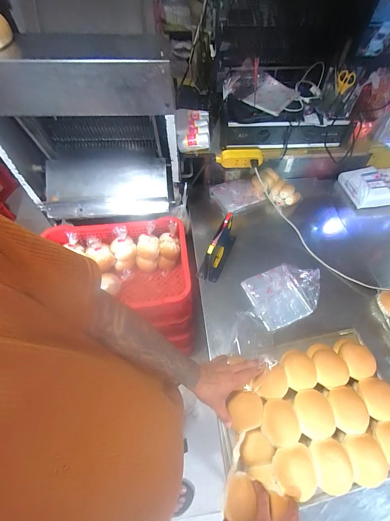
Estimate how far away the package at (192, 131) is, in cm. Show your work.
Edge pixels: (192, 109), (192, 153)
True size: about 15.1 cm
Apparent size = 153 - 109 = 44 px
Focal length: about 250 px
Distance from the camera = focal length * true size / apparent size = 250 * 15.1 / 44 = 85.8 cm
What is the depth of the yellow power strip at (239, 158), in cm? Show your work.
Edge pixels: (215, 158), (263, 158)
True size: about 17.1 cm
Apparent size = 263 - 215 = 48 px
Distance from the camera = focal length * true size / apparent size = 250 * 17.1 / 48 = 89.1 cm
